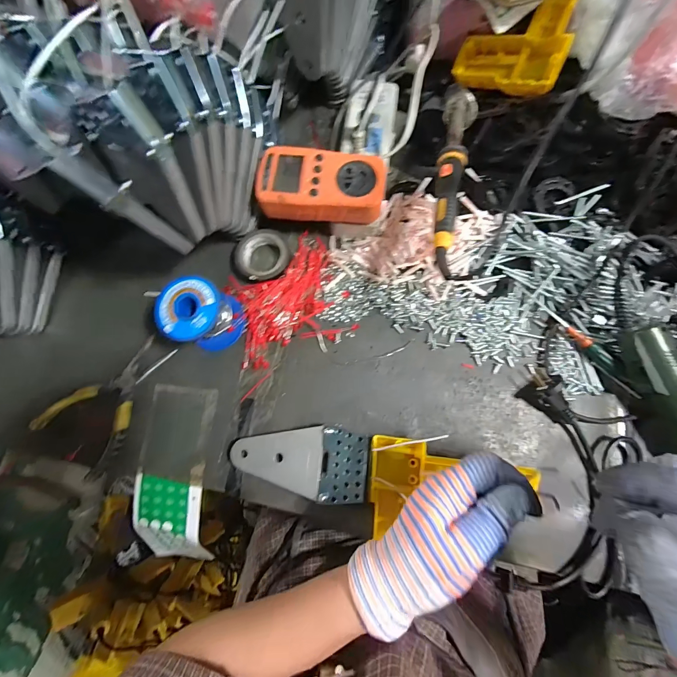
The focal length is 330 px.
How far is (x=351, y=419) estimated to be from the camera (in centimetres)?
34.0

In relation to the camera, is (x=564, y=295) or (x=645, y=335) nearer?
(x=645, y=335)

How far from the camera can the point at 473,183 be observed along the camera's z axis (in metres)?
0.390

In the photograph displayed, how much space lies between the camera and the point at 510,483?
209 mm

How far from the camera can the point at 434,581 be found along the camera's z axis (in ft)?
0.612

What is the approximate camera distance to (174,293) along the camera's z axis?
31.2 cm

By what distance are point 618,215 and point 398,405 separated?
326 mm

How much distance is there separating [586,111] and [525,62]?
8.9 centimetres

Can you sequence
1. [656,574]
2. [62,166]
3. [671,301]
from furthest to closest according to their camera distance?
[671,301] > [62,166] > [656,574]

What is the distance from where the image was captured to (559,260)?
1.173 feet

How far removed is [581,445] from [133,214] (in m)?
0.446

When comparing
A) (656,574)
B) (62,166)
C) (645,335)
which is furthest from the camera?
(645,335)

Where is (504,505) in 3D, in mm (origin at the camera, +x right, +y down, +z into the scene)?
(103, 104, 201)

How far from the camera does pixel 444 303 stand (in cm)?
36.0

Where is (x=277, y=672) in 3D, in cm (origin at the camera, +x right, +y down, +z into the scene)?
(-4.1, 22.3, 21.5)

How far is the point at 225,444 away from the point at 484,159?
0.427m

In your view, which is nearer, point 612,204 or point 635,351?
point 635,351

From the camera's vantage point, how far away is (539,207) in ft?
1.244

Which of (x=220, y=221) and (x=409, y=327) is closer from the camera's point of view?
(x=220, y=221)

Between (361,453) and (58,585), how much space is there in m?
1.277

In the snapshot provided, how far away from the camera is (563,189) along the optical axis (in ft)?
1.248

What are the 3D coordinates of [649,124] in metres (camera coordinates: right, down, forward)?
(0.331, -0.227, 0.348)

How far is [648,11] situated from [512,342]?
1.006 feet
